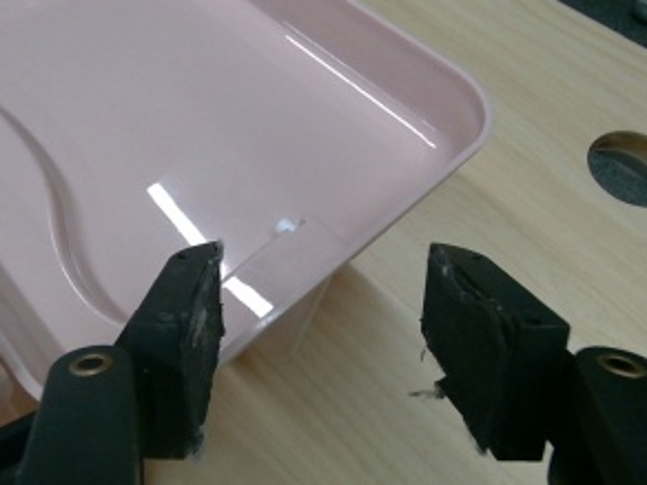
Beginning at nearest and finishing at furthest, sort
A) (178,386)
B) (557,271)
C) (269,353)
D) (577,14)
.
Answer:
(178,386) < (269,353) < (557,271) < (577,14)

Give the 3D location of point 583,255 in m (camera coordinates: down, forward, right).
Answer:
(0.007, 0.254, 0.130)

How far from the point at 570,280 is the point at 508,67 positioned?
14.1cm

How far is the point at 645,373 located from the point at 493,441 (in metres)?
0.024

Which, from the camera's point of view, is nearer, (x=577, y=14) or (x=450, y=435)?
(x=450, y=435)

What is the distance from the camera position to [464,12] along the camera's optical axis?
32.8 centimetres

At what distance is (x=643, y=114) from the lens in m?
0.296

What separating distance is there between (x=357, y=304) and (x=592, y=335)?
0.110 metres

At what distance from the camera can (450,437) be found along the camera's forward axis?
0.212m

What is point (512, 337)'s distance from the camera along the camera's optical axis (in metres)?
0.074

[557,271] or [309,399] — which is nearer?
[309,399]

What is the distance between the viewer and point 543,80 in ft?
0.999

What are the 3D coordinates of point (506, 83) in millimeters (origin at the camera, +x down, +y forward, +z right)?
(-96, 302, 109)

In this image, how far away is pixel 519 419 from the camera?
77 millimetres

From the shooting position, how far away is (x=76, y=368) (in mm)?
65

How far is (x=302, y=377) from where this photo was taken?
219 mm

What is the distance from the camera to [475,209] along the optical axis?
262 millimetres

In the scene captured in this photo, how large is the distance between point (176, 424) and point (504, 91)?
0.287 m

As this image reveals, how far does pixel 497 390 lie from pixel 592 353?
14 mm

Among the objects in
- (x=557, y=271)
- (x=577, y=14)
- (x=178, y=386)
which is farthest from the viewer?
(x=577, y=14)

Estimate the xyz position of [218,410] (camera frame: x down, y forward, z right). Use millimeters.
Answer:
(75, 210, -47)

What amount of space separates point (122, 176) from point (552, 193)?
219 millimetres

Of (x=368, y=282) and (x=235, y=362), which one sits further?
(x=368, y=282)
